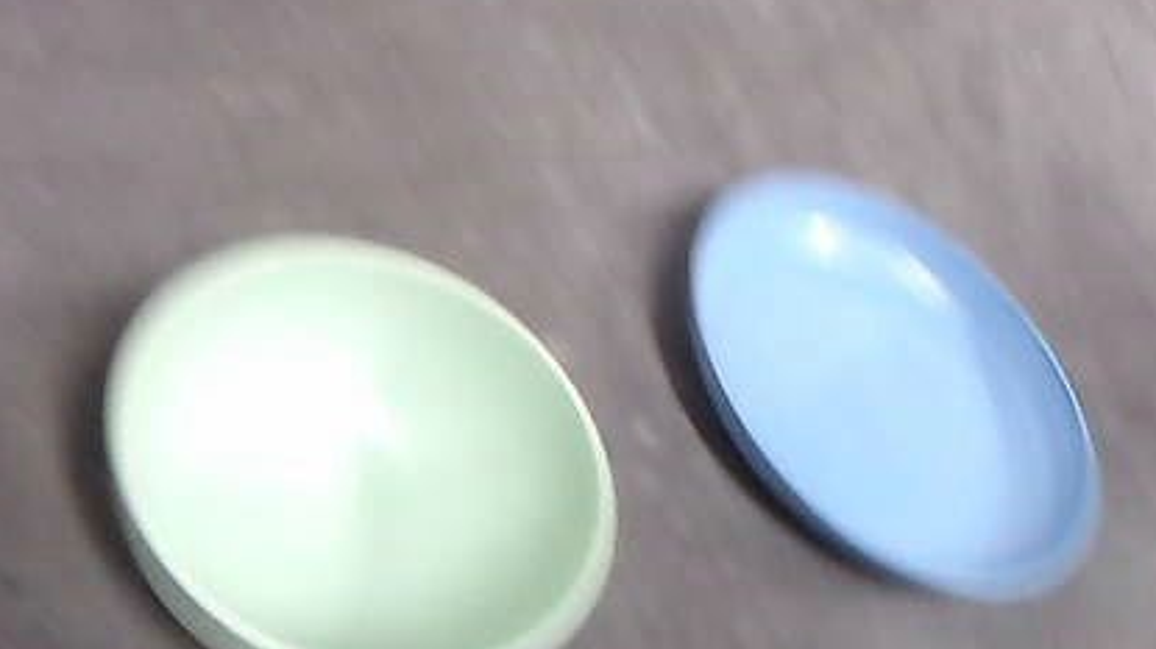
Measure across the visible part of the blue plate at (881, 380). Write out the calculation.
Physical span ≈ 20.0 cm
Edges: (710, 210), (1070, 570)
Apparent span = sqrt((1070 - 710)^2 + (570 - 210)^2) = 509 px
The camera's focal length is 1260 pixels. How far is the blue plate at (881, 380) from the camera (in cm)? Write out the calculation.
Distance = focal length * physical span / apparent span = 1260 * 20.0 / 509 = 49.5 cm
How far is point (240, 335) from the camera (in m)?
0.351
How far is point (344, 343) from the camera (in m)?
0.376
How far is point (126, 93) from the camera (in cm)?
42.6
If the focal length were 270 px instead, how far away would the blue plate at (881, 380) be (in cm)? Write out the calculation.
Distance = focal length * physical span / apparent span = 270 * 20.0 / 509 = 10.6 cm
